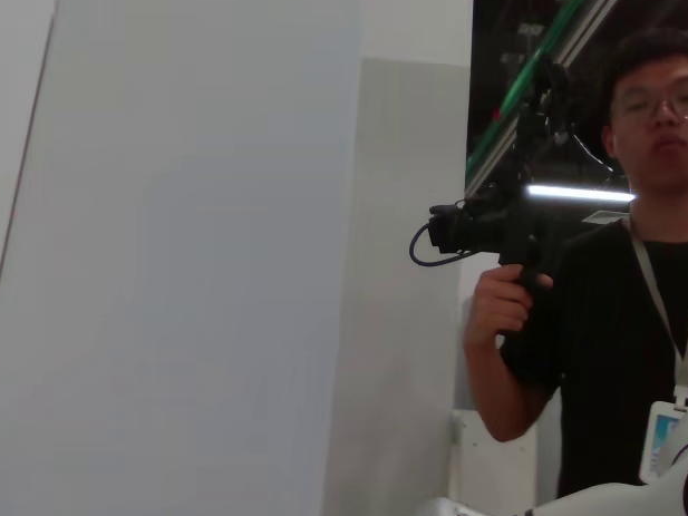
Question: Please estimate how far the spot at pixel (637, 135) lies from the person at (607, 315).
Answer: 0.26 meters

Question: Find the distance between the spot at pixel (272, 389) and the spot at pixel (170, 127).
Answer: 0.34 meters

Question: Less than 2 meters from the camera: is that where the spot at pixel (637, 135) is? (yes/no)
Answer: yes

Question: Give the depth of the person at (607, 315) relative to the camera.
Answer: 1.00 meters

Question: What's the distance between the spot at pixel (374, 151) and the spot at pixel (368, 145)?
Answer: 0.02 meters

